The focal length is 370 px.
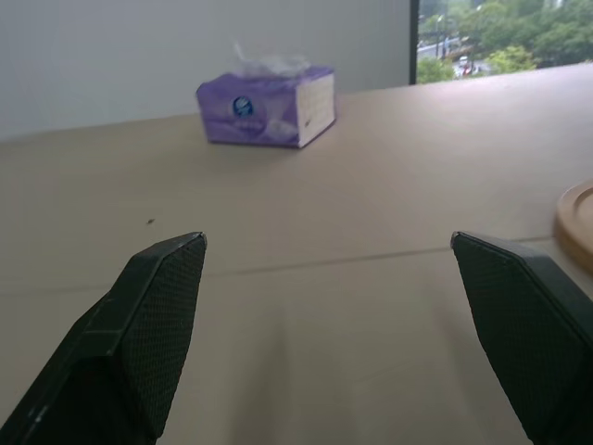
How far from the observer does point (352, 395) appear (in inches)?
4.97

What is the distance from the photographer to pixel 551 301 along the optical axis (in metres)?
0.063

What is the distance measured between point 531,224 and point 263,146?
0.281m

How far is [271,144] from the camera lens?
0.385 m

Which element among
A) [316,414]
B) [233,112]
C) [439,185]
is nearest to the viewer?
[316,414]

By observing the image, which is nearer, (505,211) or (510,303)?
(510,303)

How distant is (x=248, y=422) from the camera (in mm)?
123

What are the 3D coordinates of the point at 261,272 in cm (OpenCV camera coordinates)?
(-1.9, 2.7, 20.0)

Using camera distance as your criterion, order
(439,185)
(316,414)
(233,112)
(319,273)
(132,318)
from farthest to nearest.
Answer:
(233,112)
(439,185)
(319,273)
(316,414)
(132,318)

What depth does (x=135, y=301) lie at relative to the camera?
0.063 meters

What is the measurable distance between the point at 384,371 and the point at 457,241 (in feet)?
0.192

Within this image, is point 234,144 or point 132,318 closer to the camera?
point 132,318

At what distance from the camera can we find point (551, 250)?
0.601ft

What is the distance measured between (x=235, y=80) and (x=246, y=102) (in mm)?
28

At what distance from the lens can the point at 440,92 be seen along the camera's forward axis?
1.795 ft

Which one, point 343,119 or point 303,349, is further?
point 343,119

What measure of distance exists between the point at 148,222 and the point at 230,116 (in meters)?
0.164

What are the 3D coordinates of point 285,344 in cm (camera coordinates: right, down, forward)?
(-0.5, 5.0, 15.3)

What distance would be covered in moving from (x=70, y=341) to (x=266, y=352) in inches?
3.96

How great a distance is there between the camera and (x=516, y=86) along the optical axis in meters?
0.508

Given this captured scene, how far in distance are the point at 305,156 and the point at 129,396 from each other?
0.327 meters

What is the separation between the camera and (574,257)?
0.175 metres

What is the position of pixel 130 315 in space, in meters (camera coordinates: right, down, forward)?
(-0.028, 0.015, 0.061)
